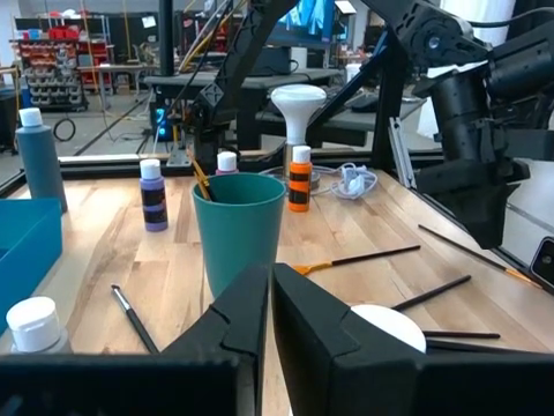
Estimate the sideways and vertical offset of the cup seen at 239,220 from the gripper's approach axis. To center the cup seen at 239,220 on the tool axis, the gripper moves 0.2 in to the left and 2.6 in down.
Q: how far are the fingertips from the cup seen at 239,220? The fingertips are 9.0 in from the cup seen at 239,220.
